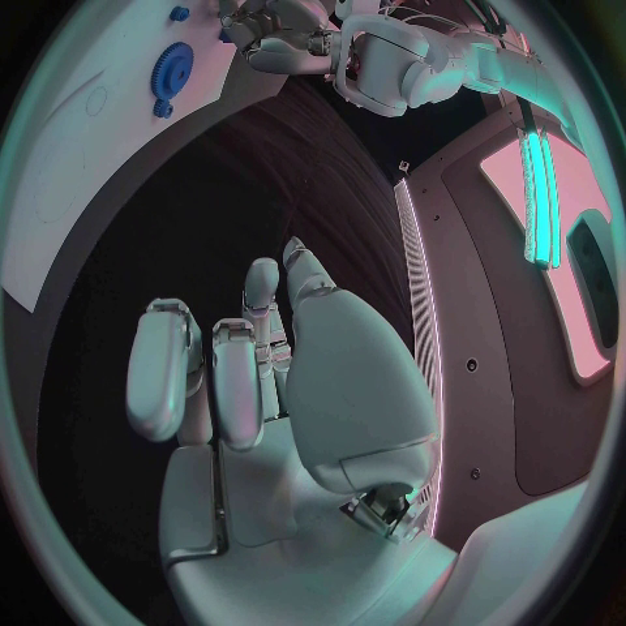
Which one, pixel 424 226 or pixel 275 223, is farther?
pixel 424 226

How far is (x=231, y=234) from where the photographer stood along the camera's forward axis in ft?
2.287

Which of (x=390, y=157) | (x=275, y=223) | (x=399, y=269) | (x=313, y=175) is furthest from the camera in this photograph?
(x=390, y=157)

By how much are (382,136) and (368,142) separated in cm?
24.1

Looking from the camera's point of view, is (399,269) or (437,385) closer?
(437,385)

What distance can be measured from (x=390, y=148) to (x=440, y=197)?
1074mm

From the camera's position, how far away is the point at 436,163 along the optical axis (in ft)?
5.976

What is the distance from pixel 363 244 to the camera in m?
1.281

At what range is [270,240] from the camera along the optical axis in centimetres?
81.0

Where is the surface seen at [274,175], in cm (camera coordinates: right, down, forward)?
(-19.6, -64.4, 89.8)

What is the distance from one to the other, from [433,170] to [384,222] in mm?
1382

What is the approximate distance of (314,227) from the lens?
1004 millimetres

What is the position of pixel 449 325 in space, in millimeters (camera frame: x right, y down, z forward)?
(1216, 82, 1233)

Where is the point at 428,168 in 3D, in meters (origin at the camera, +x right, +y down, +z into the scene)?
(1.801, -1.737, 1.934)

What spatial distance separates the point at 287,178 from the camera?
958mm

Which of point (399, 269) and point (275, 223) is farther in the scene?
point (399, 269)

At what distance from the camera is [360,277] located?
45.96 inches

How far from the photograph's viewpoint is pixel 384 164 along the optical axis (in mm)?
2321

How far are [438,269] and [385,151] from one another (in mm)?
1827

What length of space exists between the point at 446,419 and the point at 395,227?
1685 millimetres

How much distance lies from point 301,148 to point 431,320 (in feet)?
5.159

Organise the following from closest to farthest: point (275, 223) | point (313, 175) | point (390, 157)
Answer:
point (275, 223), point (313, 175), point (390, 157)

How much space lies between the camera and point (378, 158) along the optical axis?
89.33 inches
